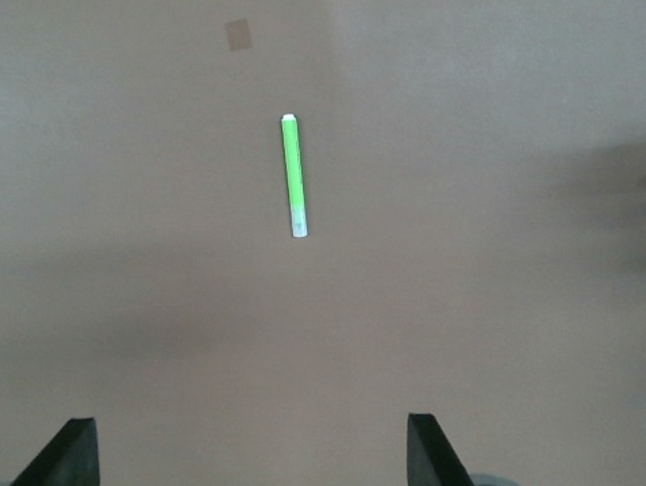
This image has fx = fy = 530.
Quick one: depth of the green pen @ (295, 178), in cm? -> 56.6 centimeters.
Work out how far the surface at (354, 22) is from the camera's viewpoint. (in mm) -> 541 millimeters.
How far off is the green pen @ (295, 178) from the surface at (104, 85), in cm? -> 22.6 centimeters.
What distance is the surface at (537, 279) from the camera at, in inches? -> 24.0 inches.
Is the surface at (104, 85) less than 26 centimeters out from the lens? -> No.
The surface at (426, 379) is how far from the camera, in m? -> 0.627 meters.
